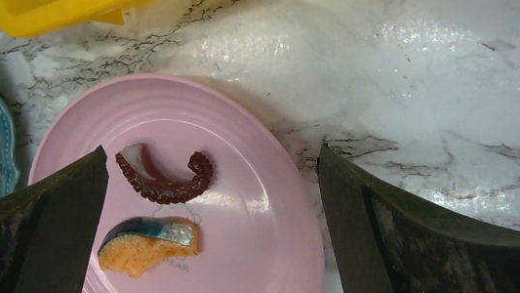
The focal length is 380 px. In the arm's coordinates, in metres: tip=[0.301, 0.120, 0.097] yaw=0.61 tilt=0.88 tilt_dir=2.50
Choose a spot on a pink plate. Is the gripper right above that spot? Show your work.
Pink plate: pixel (255, 283)
Spot straight below the gripper: (260, 138)
Gap right in the image ≈ -0.009 m
Gap up in the image ≈ -0.093 m
Image right, in the arm's axes = (cos(yaw), sin(yaw)) = (cos(0.61), sin(0.61)) = (0.820, 0.573)
Image up, in the arm's axes = (-sin(yaw), cos(yaw)) = (-0.573, 0.820)
Move = gap right × image right + gap up × image up = -0.009 × (0.820, 0.573) + (-0.093) × (-0.573, 0.820) = (0.046, -0.081) m
Goal = tip + move = (0.301, 0.120) + (0.046, -0.081) = (0.347, 0.039) m
Length of the move = √(0.046² + (-0.081)²) = 0.093 m
Lined up (within 0.02 m)? 0.093 ≥ 0.02, so no
